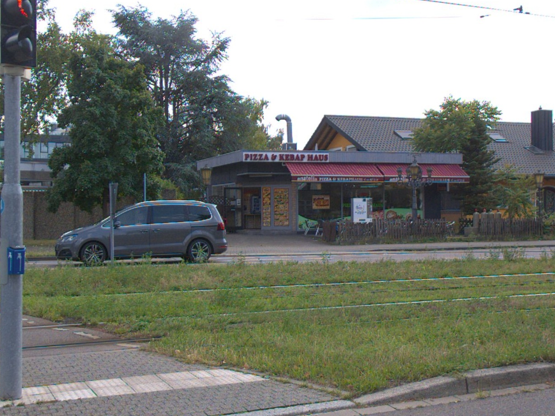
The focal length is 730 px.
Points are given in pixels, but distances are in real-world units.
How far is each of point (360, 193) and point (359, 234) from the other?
5.65 m

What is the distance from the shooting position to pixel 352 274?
15.2 meters

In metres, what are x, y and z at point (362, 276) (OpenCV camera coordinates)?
(1.76, 1.36, 15.17)

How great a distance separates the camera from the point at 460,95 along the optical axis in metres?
39.8

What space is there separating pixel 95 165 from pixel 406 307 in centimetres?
2202

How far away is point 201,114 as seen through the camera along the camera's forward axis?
58715 mm

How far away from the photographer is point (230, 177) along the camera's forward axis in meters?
39.1

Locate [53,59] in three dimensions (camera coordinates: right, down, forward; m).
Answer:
(-9.66, -6.10, 31.72)

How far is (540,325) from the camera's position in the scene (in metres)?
8.52

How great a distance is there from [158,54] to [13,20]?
203 feet

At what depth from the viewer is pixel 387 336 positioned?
7891mm

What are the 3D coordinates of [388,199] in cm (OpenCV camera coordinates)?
(705, -52, 4648)

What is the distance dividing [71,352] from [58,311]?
3.24 metres

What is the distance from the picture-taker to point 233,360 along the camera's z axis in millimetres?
6822

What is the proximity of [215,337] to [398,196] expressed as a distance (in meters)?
35.8

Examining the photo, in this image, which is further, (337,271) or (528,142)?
(528,142)

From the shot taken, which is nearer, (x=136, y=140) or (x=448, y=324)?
(x=448, y=324)

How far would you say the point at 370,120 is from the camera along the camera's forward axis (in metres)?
49.7

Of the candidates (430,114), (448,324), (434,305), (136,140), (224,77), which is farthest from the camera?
(224,77)

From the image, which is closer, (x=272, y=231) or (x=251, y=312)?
(x=251, y=312)

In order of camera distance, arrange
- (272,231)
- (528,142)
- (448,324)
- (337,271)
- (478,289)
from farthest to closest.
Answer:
(528,142), (272,231), (337,271), (478,289), (448,324)

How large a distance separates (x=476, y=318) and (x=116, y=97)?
23697mm

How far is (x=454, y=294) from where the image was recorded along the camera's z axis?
482 inches
